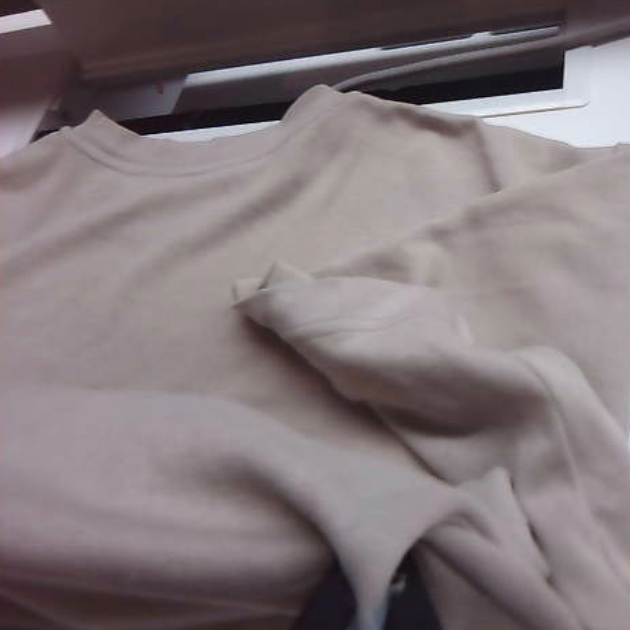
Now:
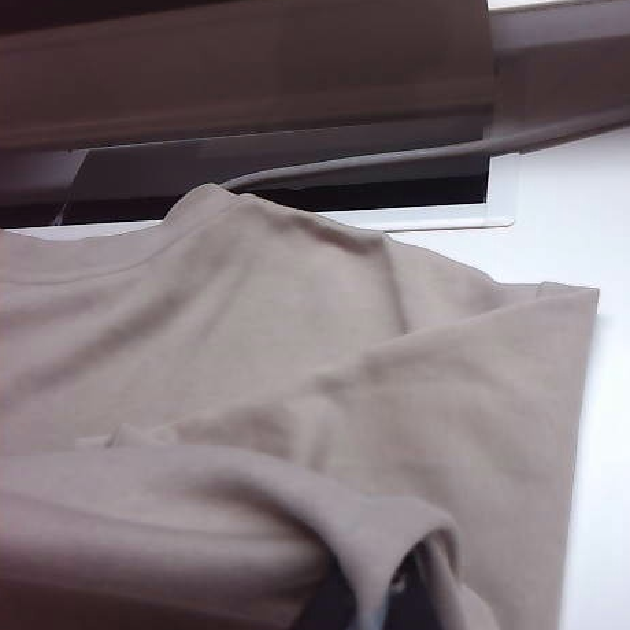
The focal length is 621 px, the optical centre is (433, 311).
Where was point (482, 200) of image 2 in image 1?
[560, 87]
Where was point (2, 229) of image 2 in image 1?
[140, 135]
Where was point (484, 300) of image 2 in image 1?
[564, 162]
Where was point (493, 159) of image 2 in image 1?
[568, 52]
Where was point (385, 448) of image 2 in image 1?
[486, 277]
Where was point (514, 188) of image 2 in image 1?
[588, 75]
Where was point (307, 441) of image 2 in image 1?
[422, 274]
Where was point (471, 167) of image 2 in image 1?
[548, 61]
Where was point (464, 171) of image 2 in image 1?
[542, 64]
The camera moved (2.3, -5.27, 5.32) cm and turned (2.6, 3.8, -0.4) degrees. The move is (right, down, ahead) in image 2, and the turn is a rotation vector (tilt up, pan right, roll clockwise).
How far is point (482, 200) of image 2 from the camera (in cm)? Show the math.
In image 1: (560, 87)
Lens distortion: small
Corrected for the turn = (560, 87) rotated by (-2.6, -3.8, 0.4) degrees = (517, 121)
Parallax in y = 121 - 200 = -79 px
Pixels from centre = 121 - 311 = -190 px
Depth = (focal length × move down - pixels from centre × move ahead) / parallax = (621 × (-5.27) - (-190) × 5.32) / (-79) = (-3272.67 - (-1010.8)) / (-79) = -2261.87 / (-79) = 28.6 cm
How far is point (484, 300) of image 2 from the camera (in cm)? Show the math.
In image 1: (564, 162)
Lens distortion: small
Corrected for the turn = (564, 162) rotated by (-2.6, -3.8, 0.4) degrees = (521, 194)
Parallax in y = 194 - 300 = -106 px
Pixels from centre = 194 - 311 = -117 px
Depth = (focal length × move down - pixels from centre × move ahead) / parallax = (621 × (-5.27) - (-117) × 5.32) / (-106) = (-3272.67 - (-622.44)) / (-106) = -2650.23 / (-106) = 25.0 cm
